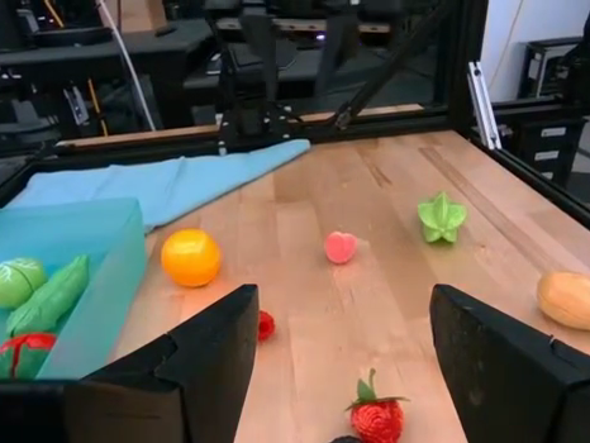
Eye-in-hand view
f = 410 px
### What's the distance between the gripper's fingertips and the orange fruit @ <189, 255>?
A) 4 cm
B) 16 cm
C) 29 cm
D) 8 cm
C

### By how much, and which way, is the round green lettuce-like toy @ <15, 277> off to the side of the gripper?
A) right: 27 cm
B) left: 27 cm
B

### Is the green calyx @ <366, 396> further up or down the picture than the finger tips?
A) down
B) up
A

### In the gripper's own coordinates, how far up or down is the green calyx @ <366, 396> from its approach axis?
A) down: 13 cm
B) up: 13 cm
A

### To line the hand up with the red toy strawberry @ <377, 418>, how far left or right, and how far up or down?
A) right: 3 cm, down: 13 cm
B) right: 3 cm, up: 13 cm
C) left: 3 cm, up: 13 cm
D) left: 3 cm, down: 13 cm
A

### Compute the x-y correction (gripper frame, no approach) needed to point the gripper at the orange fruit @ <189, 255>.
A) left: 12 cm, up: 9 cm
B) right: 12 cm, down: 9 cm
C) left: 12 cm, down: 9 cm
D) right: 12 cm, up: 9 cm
C

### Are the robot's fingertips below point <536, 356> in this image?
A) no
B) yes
A

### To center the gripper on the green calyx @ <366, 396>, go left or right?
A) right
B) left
A

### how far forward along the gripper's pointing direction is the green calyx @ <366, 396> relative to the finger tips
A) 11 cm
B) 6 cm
A

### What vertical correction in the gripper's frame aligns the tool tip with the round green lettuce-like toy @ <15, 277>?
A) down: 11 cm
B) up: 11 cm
A

